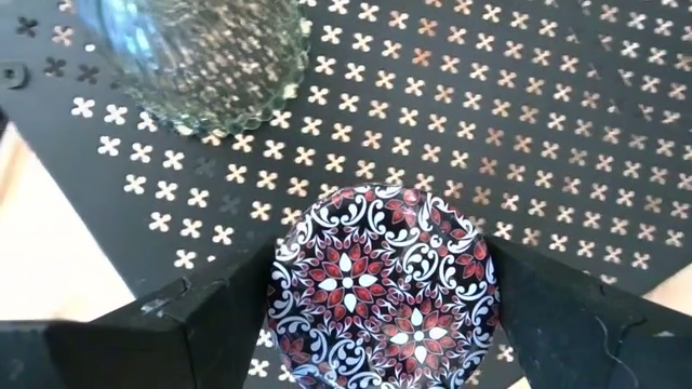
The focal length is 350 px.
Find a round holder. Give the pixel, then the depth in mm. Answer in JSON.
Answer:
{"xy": [385, 286], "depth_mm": 90}

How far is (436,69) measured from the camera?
0.434ft

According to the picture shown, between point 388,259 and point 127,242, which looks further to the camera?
point 127,242

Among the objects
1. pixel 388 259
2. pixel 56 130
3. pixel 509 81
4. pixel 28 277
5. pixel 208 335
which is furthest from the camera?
pixel 28 277

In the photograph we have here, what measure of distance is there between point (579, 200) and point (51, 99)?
0.190 metres

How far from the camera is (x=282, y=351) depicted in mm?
91

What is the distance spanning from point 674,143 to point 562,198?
2.08 inches

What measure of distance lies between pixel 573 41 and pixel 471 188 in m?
0.072

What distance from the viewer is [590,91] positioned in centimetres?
13.6

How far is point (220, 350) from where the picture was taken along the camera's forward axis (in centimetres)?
7.1

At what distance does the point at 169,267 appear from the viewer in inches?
4.67

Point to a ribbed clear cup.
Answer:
[200,59]

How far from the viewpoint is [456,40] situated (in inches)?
5.24

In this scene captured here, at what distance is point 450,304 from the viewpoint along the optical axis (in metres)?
0.090

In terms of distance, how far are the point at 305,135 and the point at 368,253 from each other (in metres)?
0.056

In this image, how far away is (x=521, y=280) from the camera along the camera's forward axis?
0.277 ft

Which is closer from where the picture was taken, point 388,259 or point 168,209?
point 388,259

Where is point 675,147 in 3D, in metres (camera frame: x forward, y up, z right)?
(0.140, 0.020, 0.131)

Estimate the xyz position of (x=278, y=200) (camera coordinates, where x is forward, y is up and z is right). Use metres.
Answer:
(0.124, -0.001, -0.025)
